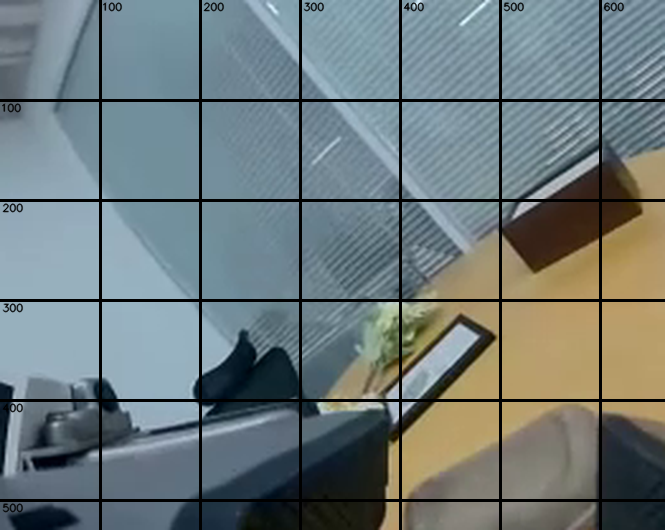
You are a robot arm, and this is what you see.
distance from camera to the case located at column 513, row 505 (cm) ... 18.9
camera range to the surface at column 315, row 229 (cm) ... 124.5
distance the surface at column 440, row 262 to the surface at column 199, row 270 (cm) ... 97.8
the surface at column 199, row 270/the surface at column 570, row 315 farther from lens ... surface at column 199, row 270
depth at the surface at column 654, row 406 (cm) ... 19.9
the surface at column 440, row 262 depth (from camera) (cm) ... 108.8
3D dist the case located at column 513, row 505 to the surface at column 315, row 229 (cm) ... 109.6
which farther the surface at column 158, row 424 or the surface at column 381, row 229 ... surface at column 158, row 424
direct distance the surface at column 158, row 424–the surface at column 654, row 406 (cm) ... 166.9
